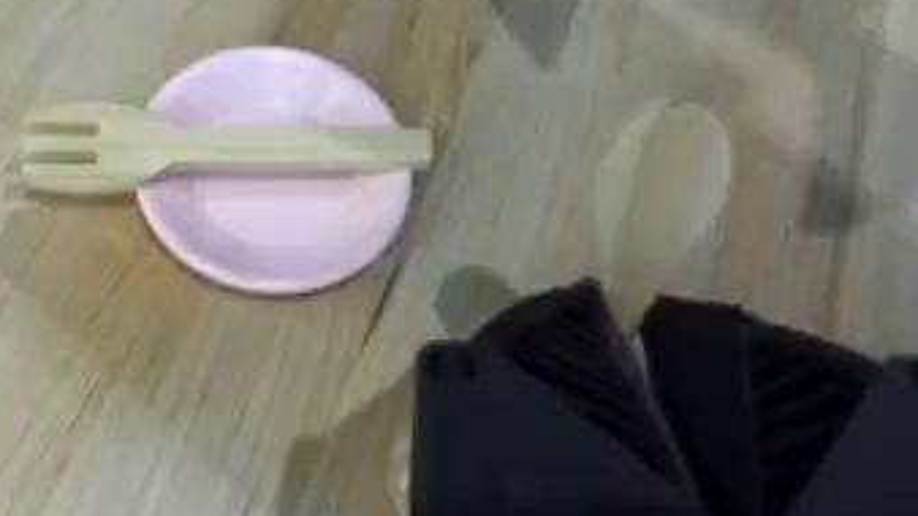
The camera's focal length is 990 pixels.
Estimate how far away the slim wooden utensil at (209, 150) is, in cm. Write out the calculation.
Physical span ≈ 11.5 cm
Opposite edges: (14, 150), (433, 150)
Span in the image = 433 − 14 = 419 px
Distance from the camera = focal length × physical span / span in the image = 990 × 11.5 / 419 = 27.2 cm
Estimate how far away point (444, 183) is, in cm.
30.5
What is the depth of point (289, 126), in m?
0.294
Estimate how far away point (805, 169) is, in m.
0.338
